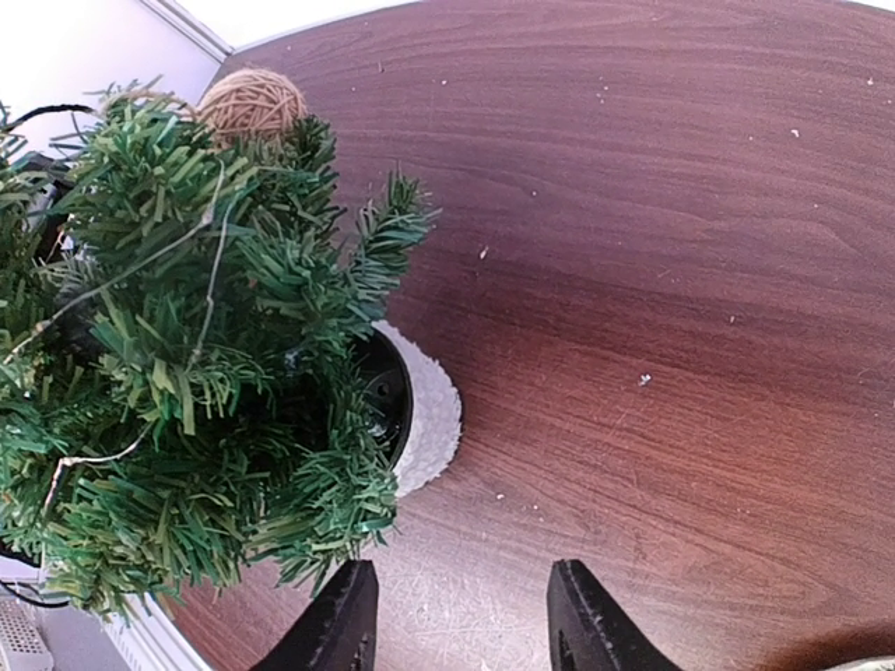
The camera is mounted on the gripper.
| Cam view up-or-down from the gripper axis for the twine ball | up |
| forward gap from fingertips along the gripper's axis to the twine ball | 5.0 in |
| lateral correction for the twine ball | left |
